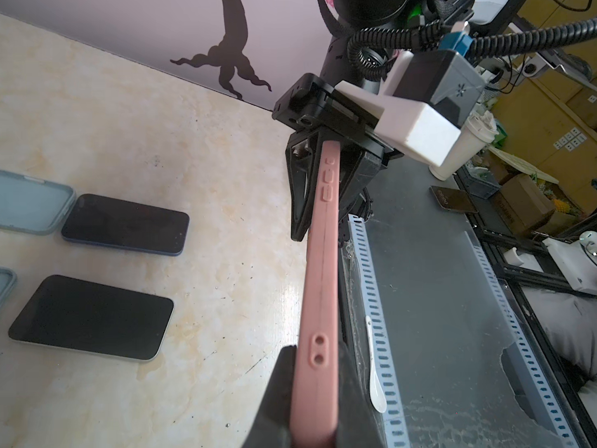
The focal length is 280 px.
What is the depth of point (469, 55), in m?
0.142
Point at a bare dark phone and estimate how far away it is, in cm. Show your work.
Location: (114, 223)
Edges: (121, 248), (130, 202)
Size in pixels = √((130 − 121)² + (248 − 202)²) = 47 px
True size ≈ 6.8 cm
Depth = focal length × true size / size in pixels = 280 × 6.8 / 47 = 40.5 cm
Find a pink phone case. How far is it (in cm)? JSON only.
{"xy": [315, 381], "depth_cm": 6.4}
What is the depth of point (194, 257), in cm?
41.3
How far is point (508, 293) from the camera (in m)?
0.673
